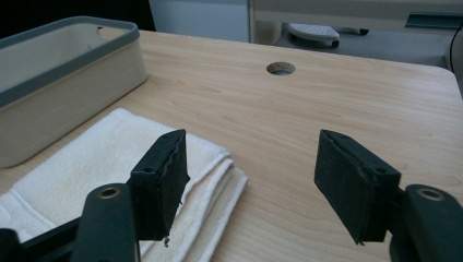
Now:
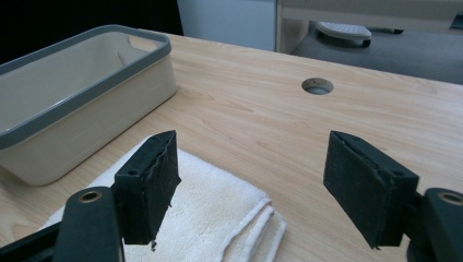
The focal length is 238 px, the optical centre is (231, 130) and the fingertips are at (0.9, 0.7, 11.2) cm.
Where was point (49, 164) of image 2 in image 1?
[15, 144]
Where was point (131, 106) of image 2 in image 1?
[100, 89]
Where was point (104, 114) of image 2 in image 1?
[72, 95]
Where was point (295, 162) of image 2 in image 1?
[259, 131]
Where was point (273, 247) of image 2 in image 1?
[234, 197]
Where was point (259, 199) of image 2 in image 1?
[219, 153]
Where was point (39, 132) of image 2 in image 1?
[3, 109]
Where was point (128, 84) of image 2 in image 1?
[96, 67]
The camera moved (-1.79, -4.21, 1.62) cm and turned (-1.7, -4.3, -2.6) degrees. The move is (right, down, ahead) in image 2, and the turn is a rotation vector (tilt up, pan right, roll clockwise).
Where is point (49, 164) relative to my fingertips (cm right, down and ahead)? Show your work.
Match in image 1: (15, 144)
Lens distortion: small
Corrected for the turn = (15, 144) rotated by (1.7, 4.3, 2.6) degrees = (45, 127)
Shift in y = 127 - 164 = -37 px
Pixels from centre = 127 - 130 = -3 px
Depth = (focal length * move down - pixels from centre * move ahead) / shift = (238 * (-4.21) - (-3) * 1.62) / (-37) = (-1001.98 - (-4.86)) / (-37) = -997.12 / (-37) = 26.9 cm
Right of the camera = (x - centre x) * depth / focal length = (49 - 231) * 26.9 / 238 = -20.6 cm
Down from the camera = (y - centre y) * depth / focal length = (164 - 130) * 26.9 / 238 = 3.8 cm
Offset = (right, down, depth) - fingertips = (-20.6, 3.8, 26.9) - (0.9, 0.7, 11.2) = (-21.5, 3.1, 15.7) cm
If I closed now, would that point be between the fingertips? no
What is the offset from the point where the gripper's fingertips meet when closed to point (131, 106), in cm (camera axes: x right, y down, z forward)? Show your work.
Match in image 1: (100, 89)
Lens distortion: small
Corrected for the turn = (100, 89) rotated by (1.7, 4.3, 2.6) degrees = (124, 78)
Shift in y = 78 - 106 = -28 px
Pixels from centre = 78 - 130 = -52 px
Depth = (focal length * move down - pixels from centre * move ahead) / shift = (238 * (-4.21) - (-52) * 1.62) / (-28) = (-1001.98 - (-84.24)) / (-28) = -917.74 / (-28) = 32.8 cm
Right of the camera = (x - centre x) * depth / focal length = (131 - 231) * 32.8 / 238 = -13.8 cm
Down from the camera = (y - centre y) * depth / focal length = (106 - 130) * 32.8 / 238 = -3.3 cm
Offset = (right, down, depth) - fingertips = (-13.8, -3.3, 32.8) - (0.9, 0.7, 11.2) = (-14.7, -4.0, 21.6) cm
If I closed now, would that point be between the fingertips? no
